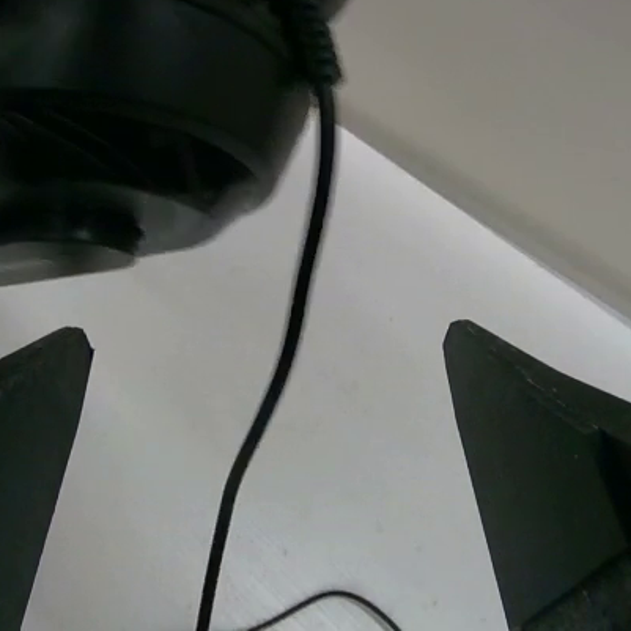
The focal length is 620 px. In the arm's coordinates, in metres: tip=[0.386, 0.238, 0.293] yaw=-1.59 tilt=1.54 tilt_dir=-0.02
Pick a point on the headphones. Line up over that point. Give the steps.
Headphones: at (44, 81)
Where the gripper would land: (193, 575)
Gap right in the picture ~ -0.041 m
Gap up in the picture ~ -0.010 m (as if seen from straight overhead; perspective puts the point's pixel above the landing spot)
Picture right, in the arm's axes = (cos(yaw), sin(yaw)) = (cos(-1.59), sin(-1.59)) = (-0.019, -1.000)
Picture up, in the arm's axes = (-sin(yaw), cos(yaw)) = (1.000, -0.019)
Move = gap right * picture right + gap up * picture up = -0.041 * (-0.019, -1.000) + (-0.010) * (1.000, -0.019) = (-0.009, 0.041) m
Goal = tip + move = (0.386, 0.238) + (-0.009, 0.041) = (0.377, 0.279) m
Distance to move = sqrt((-0.009)**2 + 0.041**2) = 0.042 m
Lined up before the move (within 0.02 m)? 0.042 >= 0.02, so no
